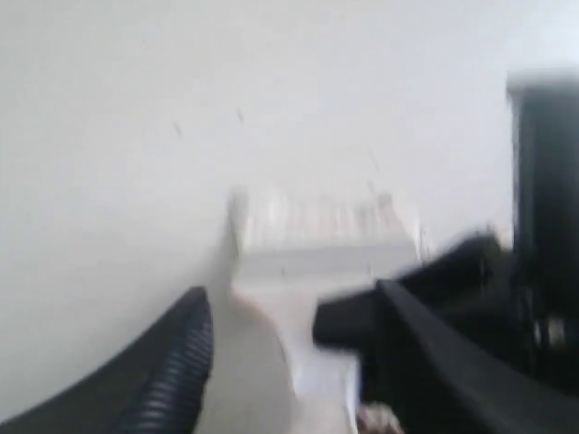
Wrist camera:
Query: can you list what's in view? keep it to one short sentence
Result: there's a pale object with a wide top that narrows lower down, some black gripper parts and a whitish background.
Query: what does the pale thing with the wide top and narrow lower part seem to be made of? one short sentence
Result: it's too blurry to be sure, but it might be plastic.
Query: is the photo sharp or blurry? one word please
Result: blurry
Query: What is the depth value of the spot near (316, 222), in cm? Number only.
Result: 26.8
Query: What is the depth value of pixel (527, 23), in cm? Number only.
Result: 28.9
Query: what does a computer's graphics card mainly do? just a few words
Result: renders images for the display
